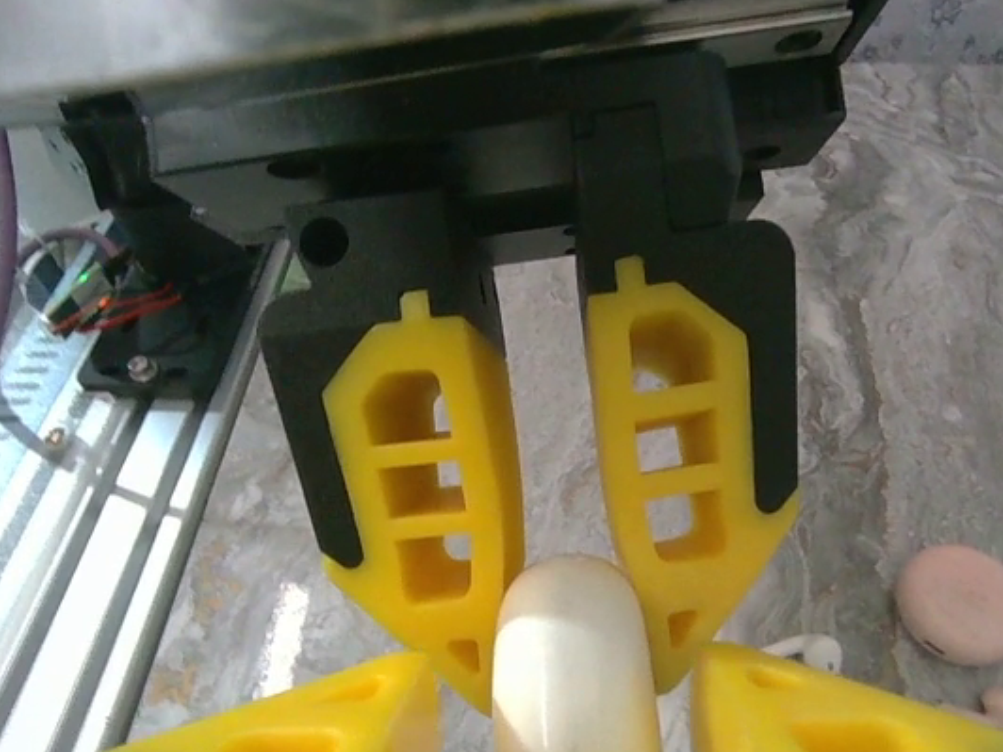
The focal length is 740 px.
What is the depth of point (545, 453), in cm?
35.8
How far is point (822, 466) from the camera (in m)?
0.354
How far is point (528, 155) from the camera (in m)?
0.096
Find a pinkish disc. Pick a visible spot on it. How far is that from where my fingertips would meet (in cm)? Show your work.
Where the fingertips would meet: at (565, 682), depth ≈ 9.3 cm
Pinkish disc: at (962, 605), depth ≈ 29.0 cm
Ahead = object depth - fingertip depth = 29.0 - 9.3 = 19.7 cm
Right of the fingertips ≈ 16.0 cm
Down from the fingertips ≈ 4.5 cm
Straight-line distance = sqrt(ahead^2 + right^2 + down^2) = sqrt(19.7^2 + 16.0^2 + 4.5^2) = 25.8 cm
